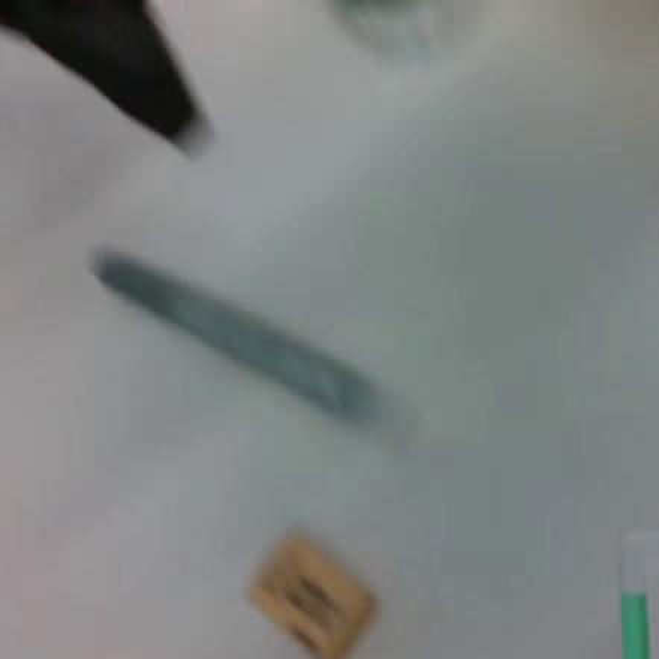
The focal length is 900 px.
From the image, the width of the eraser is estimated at 2.2 cm.
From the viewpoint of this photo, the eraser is 25.3 cm away.
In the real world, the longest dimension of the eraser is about 3.5 cm.
